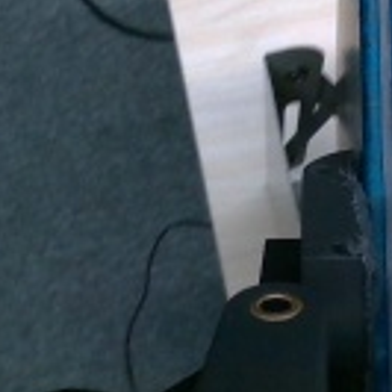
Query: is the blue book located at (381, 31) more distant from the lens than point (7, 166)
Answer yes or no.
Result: no
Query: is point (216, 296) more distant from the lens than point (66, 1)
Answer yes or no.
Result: no
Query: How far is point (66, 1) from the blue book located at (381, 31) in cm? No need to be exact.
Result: 113 centimetres
